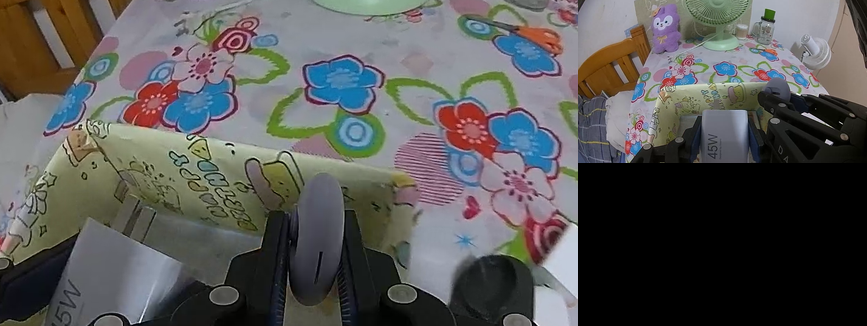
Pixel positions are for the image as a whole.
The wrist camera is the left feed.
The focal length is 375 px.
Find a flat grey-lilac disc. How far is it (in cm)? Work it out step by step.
Location: (317, 235)
Edges: (295, 238), (343, 241)
Size in the image = √((343 − 295)² + (241 − 238)²) = 48 px
True size ≈ 1.2 cm
Depth = focal length × true size / size in the image = 375 × 1.2 / 48 = 9.4 cm
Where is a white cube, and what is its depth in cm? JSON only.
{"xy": [574, 255], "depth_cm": 19.3}
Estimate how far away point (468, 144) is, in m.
0.289
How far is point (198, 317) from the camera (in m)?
0.070
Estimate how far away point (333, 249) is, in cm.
9.0
